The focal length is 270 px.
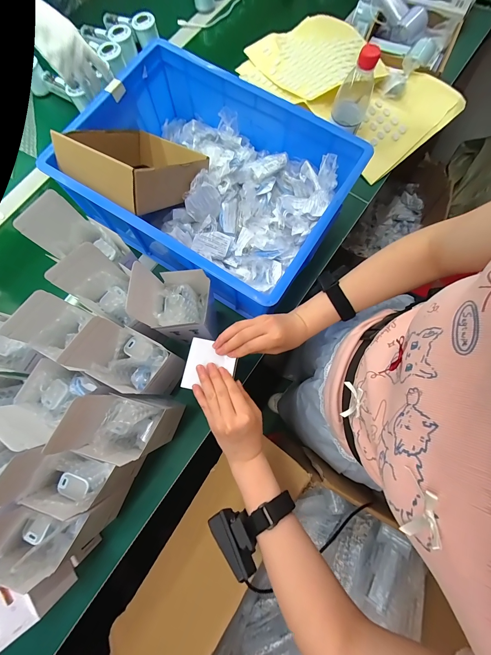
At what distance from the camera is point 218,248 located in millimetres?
554

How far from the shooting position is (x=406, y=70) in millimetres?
605

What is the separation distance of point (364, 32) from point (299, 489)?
3.469 ft

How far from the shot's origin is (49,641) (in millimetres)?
480

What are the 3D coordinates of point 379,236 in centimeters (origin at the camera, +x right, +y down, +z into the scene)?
(58.5, -39.5, 119.6)

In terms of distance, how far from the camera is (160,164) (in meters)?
0.60

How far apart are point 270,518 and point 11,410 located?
333 millimetres

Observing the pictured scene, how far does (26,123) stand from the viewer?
646 mm

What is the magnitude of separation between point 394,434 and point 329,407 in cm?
17.3

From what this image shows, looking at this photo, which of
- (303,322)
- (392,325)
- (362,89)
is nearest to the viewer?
(392,325)

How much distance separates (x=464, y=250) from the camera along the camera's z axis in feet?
0.97

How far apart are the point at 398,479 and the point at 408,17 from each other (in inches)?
37.14

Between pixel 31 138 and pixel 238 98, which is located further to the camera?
pixel 31 138

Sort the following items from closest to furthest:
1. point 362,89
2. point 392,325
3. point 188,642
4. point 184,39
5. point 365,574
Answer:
point 392,325
point 188,642
point 365,574
point 362,89
point 184,39

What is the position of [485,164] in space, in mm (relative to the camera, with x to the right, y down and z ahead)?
(914, -621, 1045)

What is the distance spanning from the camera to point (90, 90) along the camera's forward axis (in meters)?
0.56

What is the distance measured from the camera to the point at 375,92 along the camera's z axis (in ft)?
1.98

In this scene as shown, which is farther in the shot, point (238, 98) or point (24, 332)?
point (238, 98)

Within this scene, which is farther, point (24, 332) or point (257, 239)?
point (257, 239)

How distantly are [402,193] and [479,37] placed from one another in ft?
1.64

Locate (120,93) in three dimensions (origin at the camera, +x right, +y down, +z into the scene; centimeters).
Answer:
(-22.9, -42.8, 50.3)

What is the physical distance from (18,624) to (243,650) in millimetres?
518

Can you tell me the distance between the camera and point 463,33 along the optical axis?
0.72m
